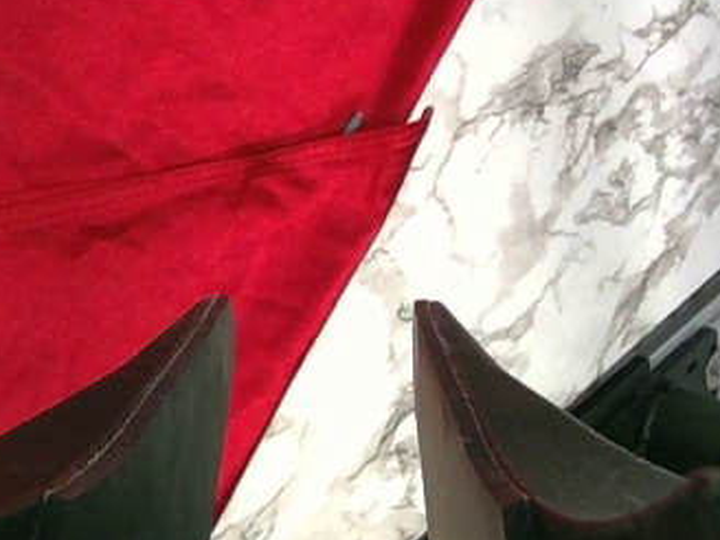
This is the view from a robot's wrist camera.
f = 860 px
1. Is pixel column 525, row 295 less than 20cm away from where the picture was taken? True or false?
false
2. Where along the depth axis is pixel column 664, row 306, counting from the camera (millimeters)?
Maybe 608mm.
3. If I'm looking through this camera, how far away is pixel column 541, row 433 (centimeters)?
Looks like 8.8cm.
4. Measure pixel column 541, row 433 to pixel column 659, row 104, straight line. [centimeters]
Close to 51.0cm.
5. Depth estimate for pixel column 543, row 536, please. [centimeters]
Maybe 4.5cm.
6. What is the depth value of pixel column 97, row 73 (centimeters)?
Close to 27.4cm.
